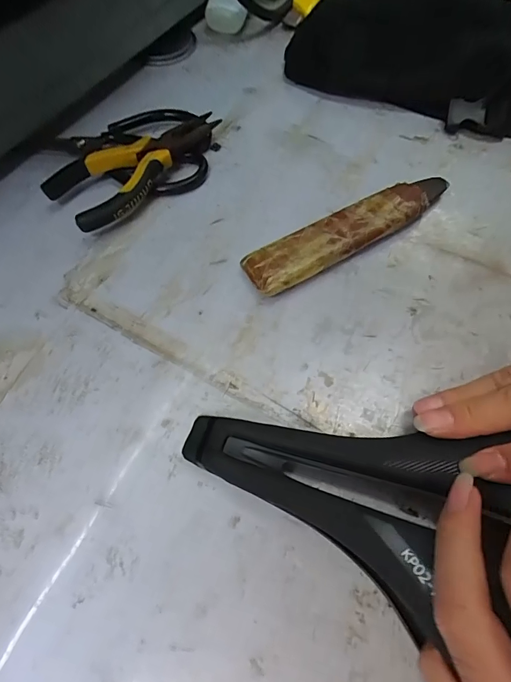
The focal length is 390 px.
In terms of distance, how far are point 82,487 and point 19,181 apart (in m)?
0.277

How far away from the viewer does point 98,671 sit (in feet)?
0.630

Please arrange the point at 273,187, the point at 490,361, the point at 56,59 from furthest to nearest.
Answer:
1. the point at 56,59
2. the point at 273,187
3. the point at 490,361

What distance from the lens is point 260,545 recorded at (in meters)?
0.214

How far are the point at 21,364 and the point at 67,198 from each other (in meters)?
0.160

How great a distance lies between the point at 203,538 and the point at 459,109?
425 mm

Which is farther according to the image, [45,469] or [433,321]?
[433,321]

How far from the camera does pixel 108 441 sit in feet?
0.791

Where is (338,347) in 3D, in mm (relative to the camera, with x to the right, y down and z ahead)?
(58, 5, 268)

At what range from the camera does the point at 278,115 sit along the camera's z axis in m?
0.389

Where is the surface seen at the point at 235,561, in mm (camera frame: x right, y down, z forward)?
(-11, 120, 211)

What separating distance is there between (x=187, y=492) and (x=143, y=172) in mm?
250

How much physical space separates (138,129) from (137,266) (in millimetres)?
174

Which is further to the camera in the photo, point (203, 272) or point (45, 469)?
point (203, 272)

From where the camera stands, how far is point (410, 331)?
0.274 meters

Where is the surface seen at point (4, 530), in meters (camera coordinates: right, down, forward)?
(-0.143, 0.108, 0.220)

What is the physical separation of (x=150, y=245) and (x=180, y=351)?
9.9cm

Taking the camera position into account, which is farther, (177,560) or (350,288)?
(350,288)

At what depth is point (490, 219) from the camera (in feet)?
1.061

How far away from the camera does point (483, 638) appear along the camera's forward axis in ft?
0.418

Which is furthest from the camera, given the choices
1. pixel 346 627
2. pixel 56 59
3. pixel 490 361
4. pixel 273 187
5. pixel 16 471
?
pixel 56 59

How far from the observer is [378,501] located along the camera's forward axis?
0.224 meters

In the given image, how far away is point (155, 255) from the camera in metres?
0.306
